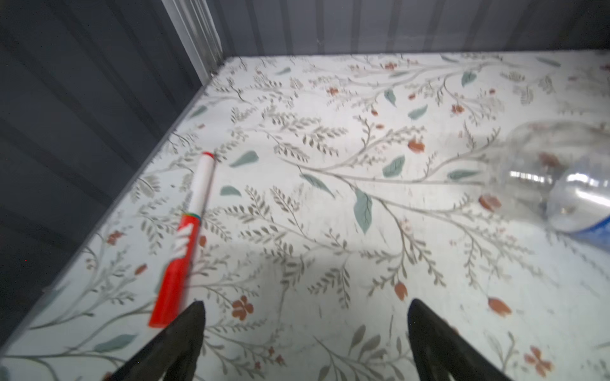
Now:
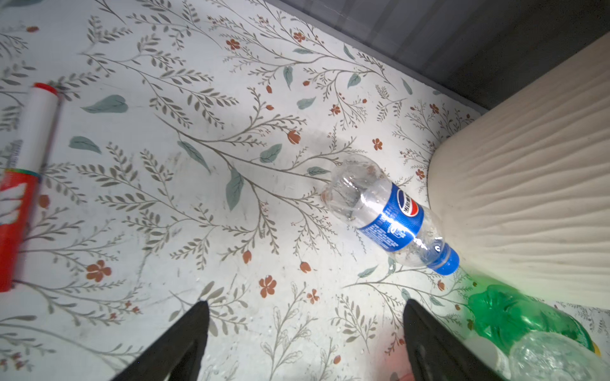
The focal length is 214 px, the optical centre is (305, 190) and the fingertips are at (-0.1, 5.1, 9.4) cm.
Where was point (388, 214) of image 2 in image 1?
out of view
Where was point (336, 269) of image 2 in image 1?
[563, 312]
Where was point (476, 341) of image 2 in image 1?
out of view
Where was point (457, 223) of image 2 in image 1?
out of view
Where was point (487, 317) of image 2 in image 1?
out of view
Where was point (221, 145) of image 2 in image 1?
[340, 169]
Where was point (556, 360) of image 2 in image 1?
out of view
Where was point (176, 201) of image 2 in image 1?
[306, 229]
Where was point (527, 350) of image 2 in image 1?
out of view
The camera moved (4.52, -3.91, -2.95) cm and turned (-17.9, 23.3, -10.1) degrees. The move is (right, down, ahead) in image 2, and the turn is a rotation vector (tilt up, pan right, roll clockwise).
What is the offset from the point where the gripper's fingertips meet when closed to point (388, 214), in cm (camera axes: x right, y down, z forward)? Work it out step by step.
In image 1: out of view, so can't triangulate
Estimated depth ≈ 19.4 cm
Right of the camera ≈ 7.5 cm
Down from the camera ≈ 2.0 cm
Offset = (right, down, depth) - fingertips = (7.5, 2.0, 19.4) - (-0.1, 5.1, 9.4) = (7.6, -3.1, 10.0) cm
Would closing now pinch that exact spot? no
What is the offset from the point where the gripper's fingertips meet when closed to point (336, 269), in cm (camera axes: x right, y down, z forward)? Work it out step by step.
In image 1: (563, 312)
Lens distortion: small
Without the rotation = (563, 312) rotated by (17.9, -23.3, 10.1) degrees = (389, 236)
Parallax in x = 389 - 336 = 53 px
Pixels from centre = 389 - 305 = 84 px
Depth = (focal length × move right - pixels from centre × move ahead) / parallax = (214 × 4.52 - 84 × (-2.95)) / 53 = (967.28 - (-247.8)) / 53 = 1215.08 / 53 = 22.9 cm
Right of the camera ≈ 3.3 cm
Down from the camera ≈ 7.9 cm
Offset = (right, down, depth) - fingertips = (3.3, 7.9, 22.9) - (-0.1, 5.1, 9.4) = (3.4, 2.8, 13.5) cm
Would closing now pinch that exact spot? no
